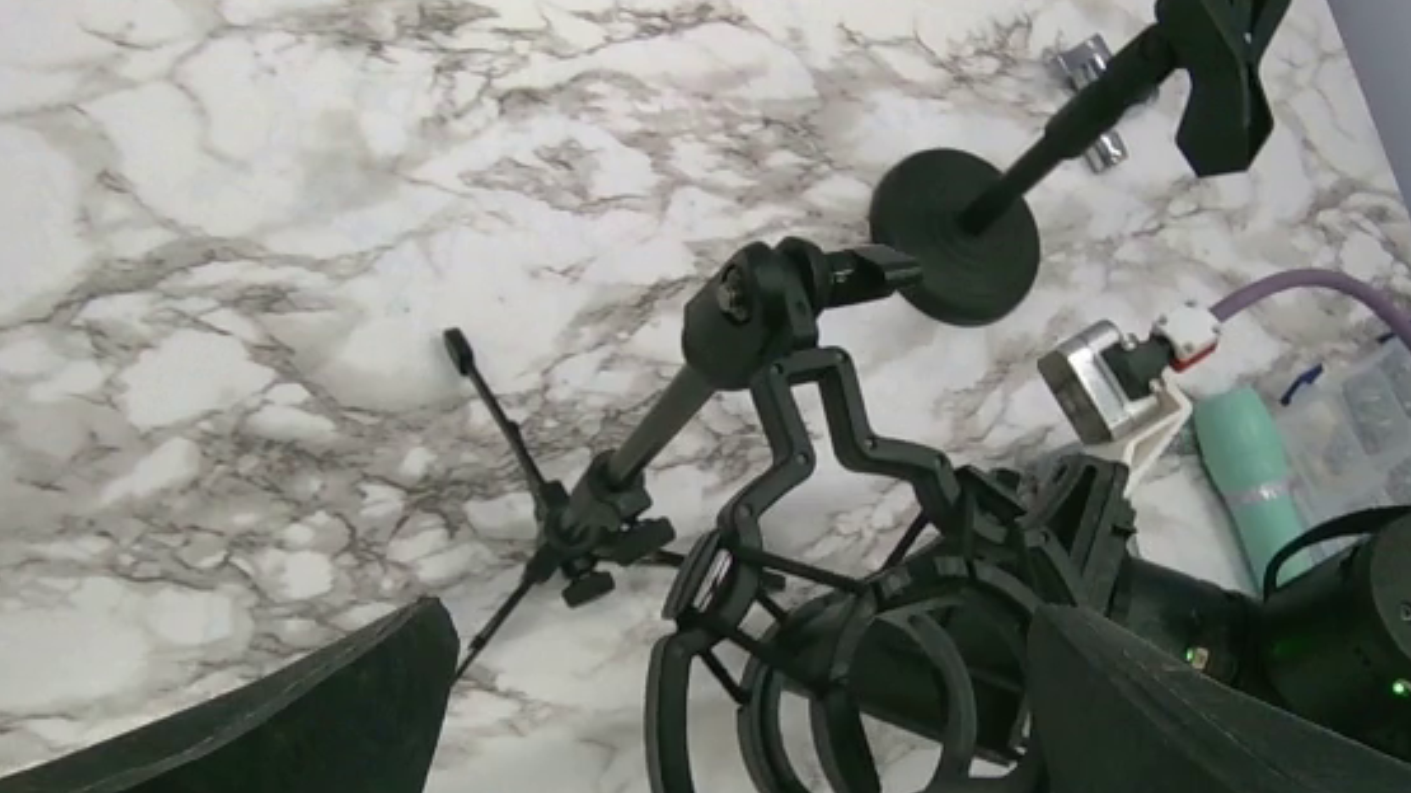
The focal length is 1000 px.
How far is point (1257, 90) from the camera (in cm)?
39.6
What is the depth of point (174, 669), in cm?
39.7
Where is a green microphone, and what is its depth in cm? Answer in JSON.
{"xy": [1244, 451], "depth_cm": 59.4}
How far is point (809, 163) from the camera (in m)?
0.568
